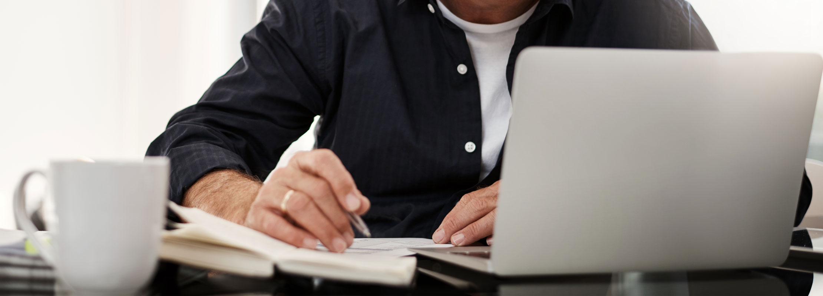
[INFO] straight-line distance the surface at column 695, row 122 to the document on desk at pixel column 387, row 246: 37.6 cm.
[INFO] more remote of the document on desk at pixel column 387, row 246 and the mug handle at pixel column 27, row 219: The document on desk.
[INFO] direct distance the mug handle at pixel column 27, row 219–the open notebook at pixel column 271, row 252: 19.2 cm.
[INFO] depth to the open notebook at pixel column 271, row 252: 57.0 cm.
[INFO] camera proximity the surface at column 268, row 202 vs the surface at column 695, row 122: The surface at column 695, row 122.
